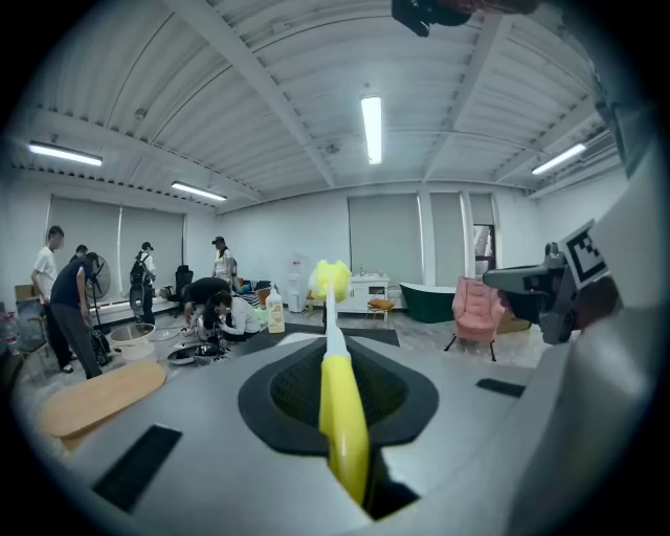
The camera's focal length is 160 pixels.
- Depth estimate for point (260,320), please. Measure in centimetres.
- 258.7 cm
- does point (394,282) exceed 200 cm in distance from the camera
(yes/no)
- yes
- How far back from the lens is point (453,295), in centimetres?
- 230.1 cm
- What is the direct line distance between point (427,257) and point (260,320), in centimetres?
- 347.3 cm
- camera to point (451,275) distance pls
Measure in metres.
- 2.946 m
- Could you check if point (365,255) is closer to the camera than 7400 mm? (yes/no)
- yes
